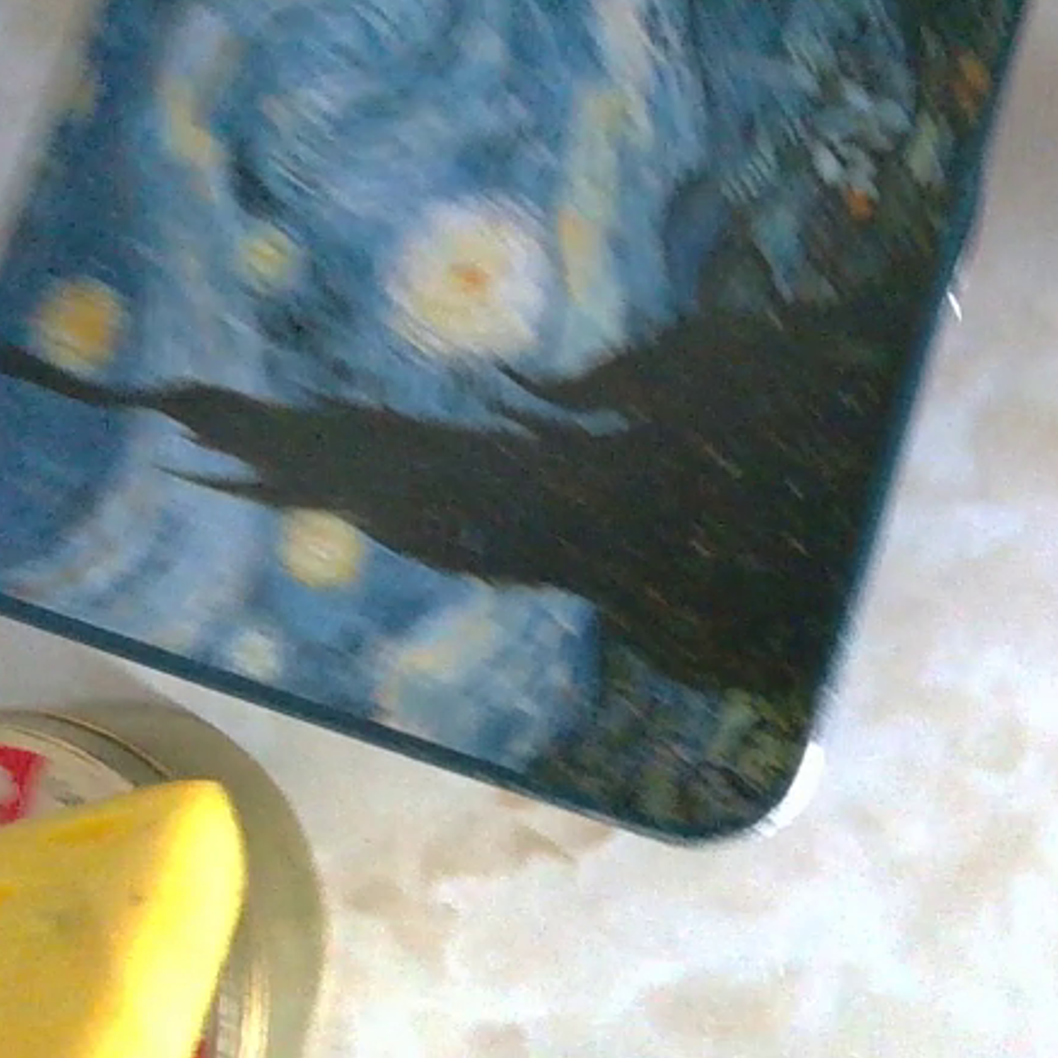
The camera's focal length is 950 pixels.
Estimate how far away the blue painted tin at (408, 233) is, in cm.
13.2
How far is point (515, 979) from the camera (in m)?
0.186
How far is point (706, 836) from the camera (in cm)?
11.5
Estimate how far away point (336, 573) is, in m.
0.122
